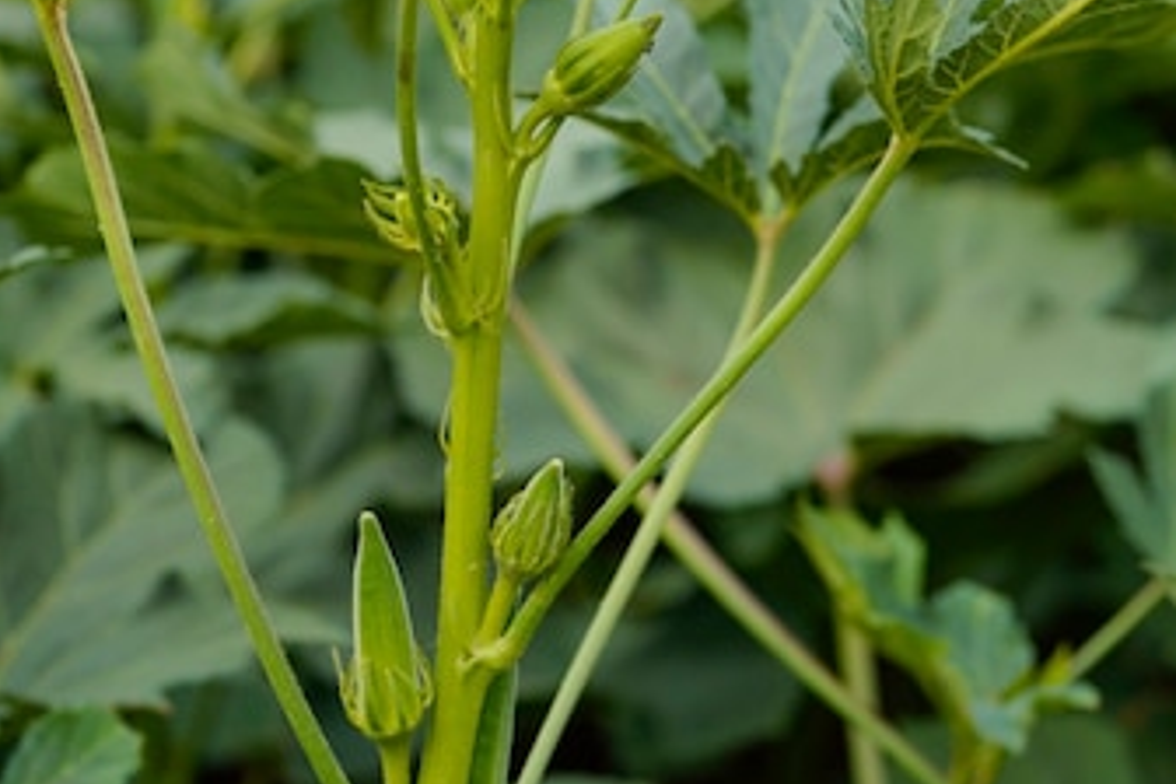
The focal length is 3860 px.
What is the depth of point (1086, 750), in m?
1.211
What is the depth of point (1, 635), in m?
1.102
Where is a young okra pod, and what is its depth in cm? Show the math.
Location: (383, 645)
Edge pixels: (369, 512), (390, 740)
Apparent size = sqrt((390 - 369)^2 + (740 - 512)^2) = 229 px
Physical size ≈ 4.8 cm
Distance = focal length * physical size / apparent size = 3860 * 4.8 / 229 = 80.9 cm
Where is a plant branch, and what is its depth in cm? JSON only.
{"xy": [190, 442], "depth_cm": 82.5}
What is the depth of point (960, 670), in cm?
104.1
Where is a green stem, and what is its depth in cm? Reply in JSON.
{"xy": [456, 656], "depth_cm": 82.3}
